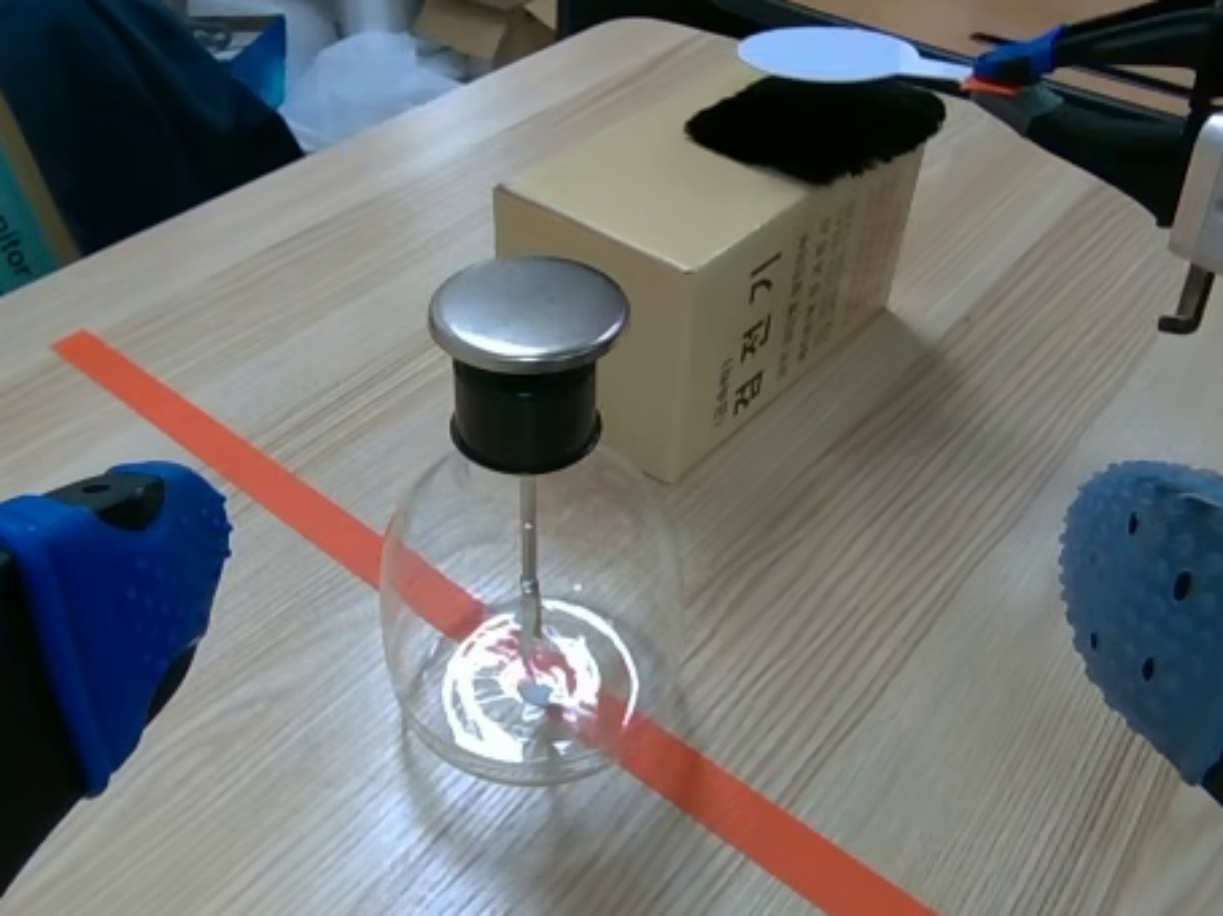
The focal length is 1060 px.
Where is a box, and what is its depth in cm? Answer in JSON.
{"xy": [750, 268], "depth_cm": 39.4}
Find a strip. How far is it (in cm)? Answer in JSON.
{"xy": [868, 903], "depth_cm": 30.5}
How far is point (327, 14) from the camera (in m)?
2.533
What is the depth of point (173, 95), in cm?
67.0
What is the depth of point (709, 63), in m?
0.745
